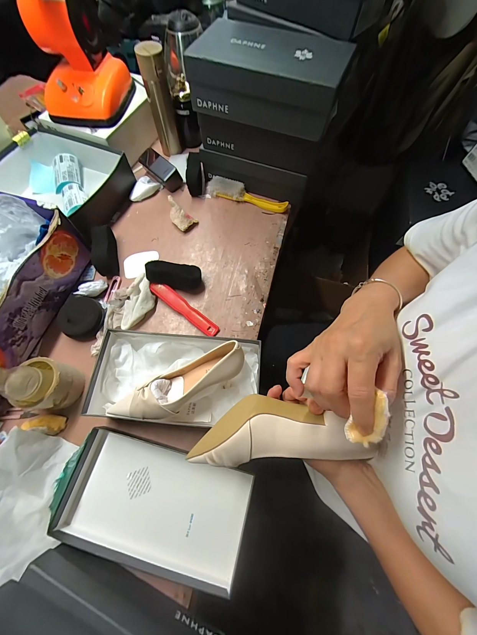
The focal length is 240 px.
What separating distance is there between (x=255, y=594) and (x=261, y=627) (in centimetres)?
7.7

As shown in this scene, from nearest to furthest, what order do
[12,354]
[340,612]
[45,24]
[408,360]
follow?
1. [408,360]
2. [12,354]
3. [45,24]
4. [340,612]

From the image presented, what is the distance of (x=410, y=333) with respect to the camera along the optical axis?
0.243m

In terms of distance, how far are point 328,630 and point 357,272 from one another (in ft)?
4.526

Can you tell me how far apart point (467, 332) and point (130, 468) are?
529 mm

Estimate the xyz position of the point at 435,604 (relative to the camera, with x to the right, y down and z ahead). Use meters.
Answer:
(0.190, 0.277, 0.234)

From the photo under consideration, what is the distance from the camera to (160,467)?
1.480 ft

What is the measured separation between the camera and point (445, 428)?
19.4cm

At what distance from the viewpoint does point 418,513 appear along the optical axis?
7.85 inches

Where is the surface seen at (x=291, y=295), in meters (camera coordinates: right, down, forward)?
(0.228, -0.095, 1.042)

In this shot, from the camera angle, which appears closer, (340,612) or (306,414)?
(306,414)

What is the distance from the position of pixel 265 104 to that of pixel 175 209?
0.997ft

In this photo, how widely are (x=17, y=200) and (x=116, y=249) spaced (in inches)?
7.71

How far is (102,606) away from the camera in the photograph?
0.326 m

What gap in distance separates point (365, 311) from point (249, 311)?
1.095 ft

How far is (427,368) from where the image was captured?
8.65 inches

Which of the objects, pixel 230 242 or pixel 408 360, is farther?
pixel 230 242

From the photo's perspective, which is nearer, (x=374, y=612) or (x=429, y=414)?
(x=429, y=414)

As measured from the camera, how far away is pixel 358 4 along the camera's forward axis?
456 millimetres

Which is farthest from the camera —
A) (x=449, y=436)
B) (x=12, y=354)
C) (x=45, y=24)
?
(x=45, y=24)

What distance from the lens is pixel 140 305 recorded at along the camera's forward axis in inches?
21.21

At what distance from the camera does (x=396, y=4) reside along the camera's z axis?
561 millimetres

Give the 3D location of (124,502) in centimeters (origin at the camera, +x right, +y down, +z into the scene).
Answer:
(-20.1, 32.6, 42.8)
